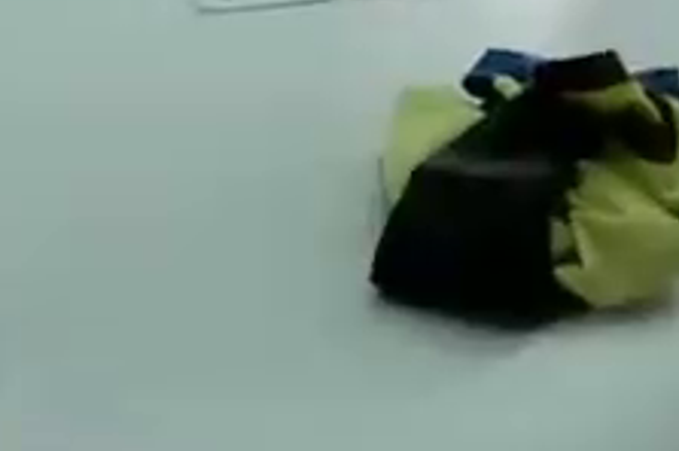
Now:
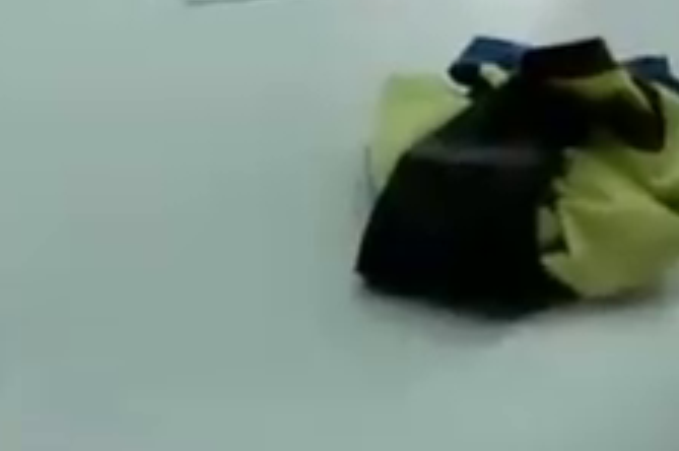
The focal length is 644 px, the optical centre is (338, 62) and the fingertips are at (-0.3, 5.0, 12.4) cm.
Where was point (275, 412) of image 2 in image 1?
[287, 423]
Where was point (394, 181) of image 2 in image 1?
[408, 193]
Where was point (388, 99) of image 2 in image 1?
[401, 110]
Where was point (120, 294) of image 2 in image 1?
[132, 302]
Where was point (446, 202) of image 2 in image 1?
[458, 213]
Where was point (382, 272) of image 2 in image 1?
[395, 283]
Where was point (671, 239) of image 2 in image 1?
out of view
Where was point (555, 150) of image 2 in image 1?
[568, 163]
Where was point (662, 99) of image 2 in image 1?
[674, 111]
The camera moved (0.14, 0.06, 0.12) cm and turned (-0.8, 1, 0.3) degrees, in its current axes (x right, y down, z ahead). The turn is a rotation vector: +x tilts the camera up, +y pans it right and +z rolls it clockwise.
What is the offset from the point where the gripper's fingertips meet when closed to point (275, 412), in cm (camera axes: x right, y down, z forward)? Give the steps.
Same point in image 1: (287, 423)
Lens distortion: too large to triangulate
Depth by eye ≈ 20.5 cm
Right of the camera ≈ -2.3 cm
Down from the camera ≈ 12.5 cm
From the fingertips = (right, down, depth) - fingertips = (-2.3, 12.5, 20.5) - (-0.3, 5.0, 12.4) = (-2.0, 7.5, 8.1) cm
Would the fingertips close on that exact spot? no
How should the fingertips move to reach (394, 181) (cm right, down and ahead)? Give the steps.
Same point in image 1: (408, 193)
Lens distortion: small
With the camera's turn undone = (408, 193) rotated by (0.8, -1, -0.3) degrees = (397, 183)
Disparity in x = 397 - 394 = 3 px, too small to triangulate
Depth by eye ≈ 27.5 cm
Right of the camera = (x - centre x) * depth / focal length = (394 - 338) * 27.5 / 644 = 2.4 cm
Down from the camera = (y - centre y) * depth / focal length = (181 - 62) * 27.5 / 644 = 5.1 cm
From the fingertips = (right, down, depth) - fingertips = (2.4, 5.1, 27.5) - (-0.3, 5.0, 12.4) = (2.7, 0.1, 15.1) cm
Would the fingertips close on that exact spot? no
